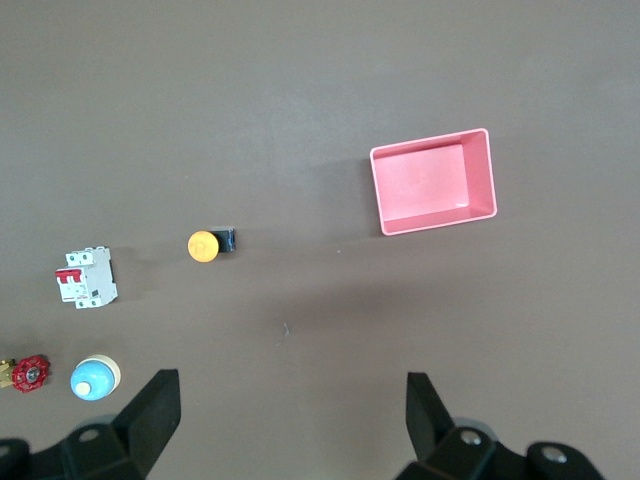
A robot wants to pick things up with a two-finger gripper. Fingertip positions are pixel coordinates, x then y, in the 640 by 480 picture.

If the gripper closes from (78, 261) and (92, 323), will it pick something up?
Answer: No

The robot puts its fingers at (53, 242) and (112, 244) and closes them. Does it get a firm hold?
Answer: No

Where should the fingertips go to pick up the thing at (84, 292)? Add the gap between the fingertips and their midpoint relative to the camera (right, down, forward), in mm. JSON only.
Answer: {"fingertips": [[76, 247], [93, 310]], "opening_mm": 90, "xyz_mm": [-324, 52, 523]}

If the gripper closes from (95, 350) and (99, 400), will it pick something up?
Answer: Yes

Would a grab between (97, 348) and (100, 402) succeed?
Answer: Yes

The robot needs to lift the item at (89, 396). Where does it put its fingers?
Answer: [[78, 355], [117, 394]]

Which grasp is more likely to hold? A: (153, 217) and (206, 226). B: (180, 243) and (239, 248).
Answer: B

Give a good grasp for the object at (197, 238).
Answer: [[198, 223], [220, 262]]

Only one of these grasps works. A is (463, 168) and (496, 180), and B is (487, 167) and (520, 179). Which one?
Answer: A

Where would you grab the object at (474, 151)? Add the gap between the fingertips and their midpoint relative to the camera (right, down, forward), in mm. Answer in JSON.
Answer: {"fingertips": [[431, 210], [434, 231]], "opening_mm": 28, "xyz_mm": [146, -27, 511]}

